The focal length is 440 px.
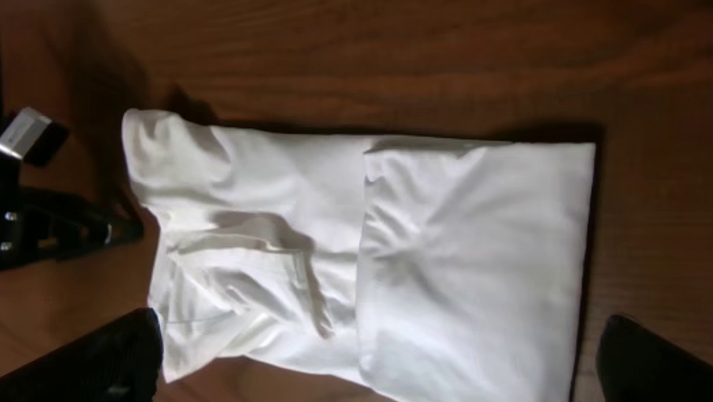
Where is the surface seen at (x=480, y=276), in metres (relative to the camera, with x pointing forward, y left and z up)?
(0.269, -0.076, -0.046)

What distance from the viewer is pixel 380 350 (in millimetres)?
309

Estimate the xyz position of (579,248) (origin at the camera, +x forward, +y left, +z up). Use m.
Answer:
(0.239, -0.123, -0.026)

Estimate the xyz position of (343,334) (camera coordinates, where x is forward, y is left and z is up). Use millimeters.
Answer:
(323, 9, -95)

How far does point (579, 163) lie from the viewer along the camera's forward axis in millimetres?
235

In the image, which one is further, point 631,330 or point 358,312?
point 358,312

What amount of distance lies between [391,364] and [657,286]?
170 mm

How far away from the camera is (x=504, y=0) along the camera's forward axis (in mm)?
255

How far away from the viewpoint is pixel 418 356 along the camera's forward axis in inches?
11.61

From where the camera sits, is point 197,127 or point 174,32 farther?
point 174,32

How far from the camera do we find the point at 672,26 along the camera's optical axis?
0.697 feet

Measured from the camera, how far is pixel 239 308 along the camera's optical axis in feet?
1.171

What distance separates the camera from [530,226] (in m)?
0.251

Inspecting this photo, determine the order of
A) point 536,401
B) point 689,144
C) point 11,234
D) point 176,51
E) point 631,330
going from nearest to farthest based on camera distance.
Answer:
point 631,330 → point 689,144 → point 536,401 → point 11,234 → point 176,51

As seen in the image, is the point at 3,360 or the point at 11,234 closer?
the point at 11,234

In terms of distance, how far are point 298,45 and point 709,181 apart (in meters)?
0.276

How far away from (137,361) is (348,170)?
0.231 m

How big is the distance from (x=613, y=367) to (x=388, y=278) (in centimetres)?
21.4

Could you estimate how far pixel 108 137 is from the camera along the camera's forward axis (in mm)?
471

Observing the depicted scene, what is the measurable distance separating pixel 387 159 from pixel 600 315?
0.515 ft

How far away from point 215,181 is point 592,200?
27.3 centimetres

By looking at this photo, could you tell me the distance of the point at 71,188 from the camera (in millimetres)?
514

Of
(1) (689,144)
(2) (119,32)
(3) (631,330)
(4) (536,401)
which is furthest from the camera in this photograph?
(2) (119,32)
